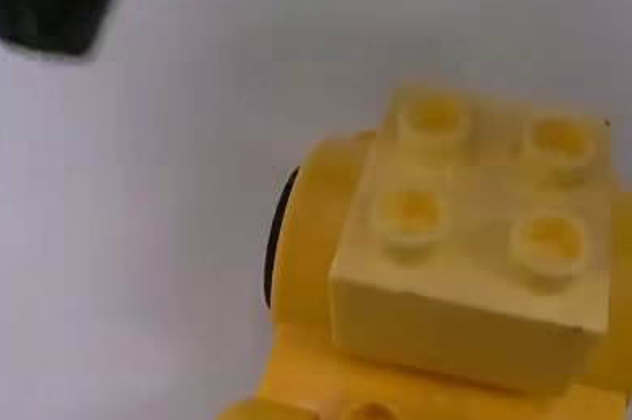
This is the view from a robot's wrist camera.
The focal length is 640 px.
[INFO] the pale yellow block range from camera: 0.07 meters.
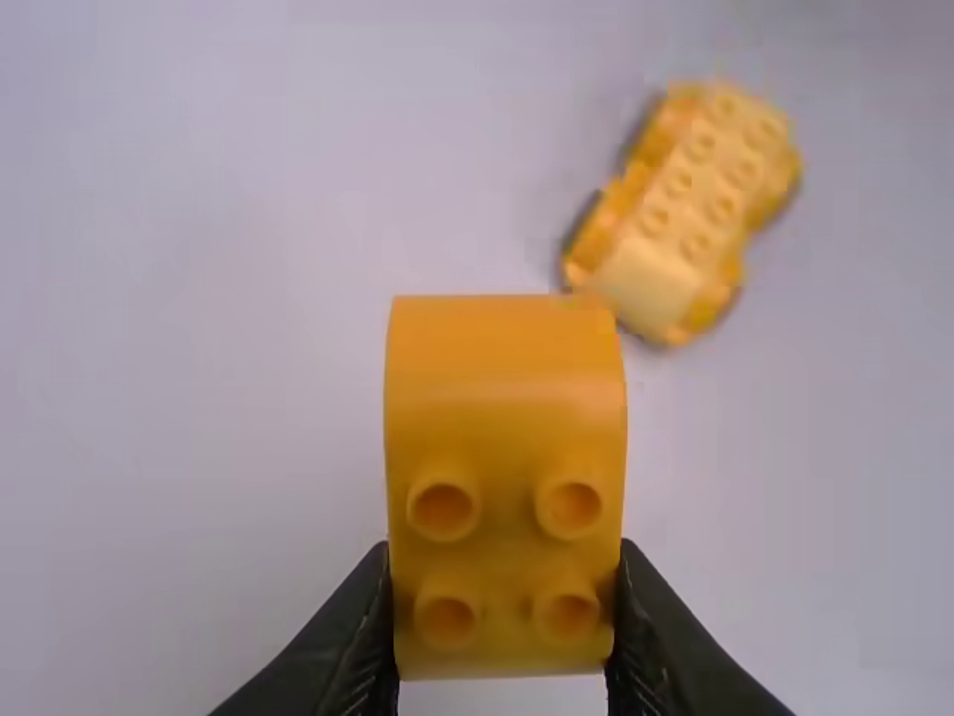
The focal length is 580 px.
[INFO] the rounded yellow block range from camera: 0.07 meters.
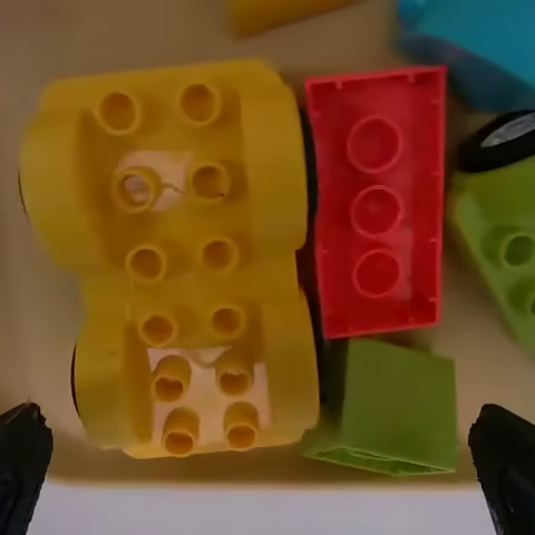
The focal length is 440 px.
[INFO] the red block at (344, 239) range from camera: 0.11 meters.
